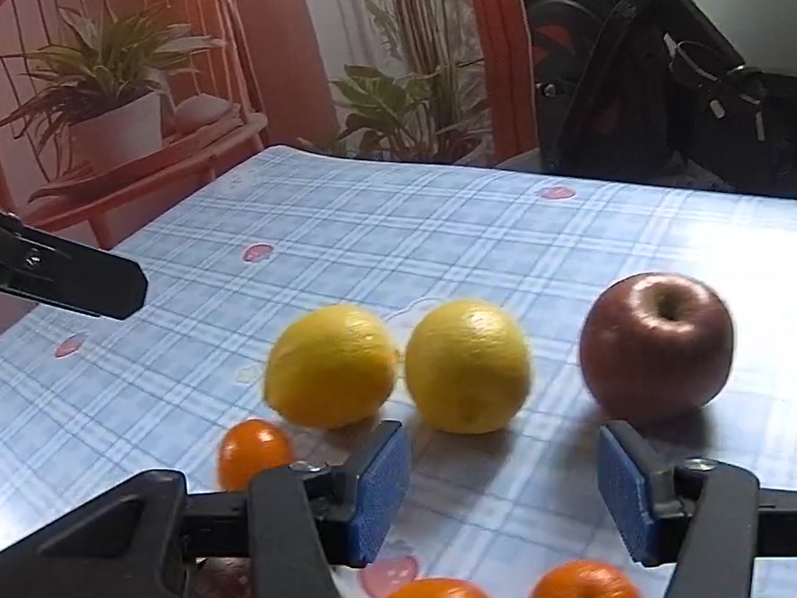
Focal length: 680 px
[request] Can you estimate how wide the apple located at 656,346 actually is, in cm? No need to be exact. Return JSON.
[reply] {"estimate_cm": 6}
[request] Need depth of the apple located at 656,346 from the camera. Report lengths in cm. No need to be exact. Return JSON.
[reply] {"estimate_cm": 25}
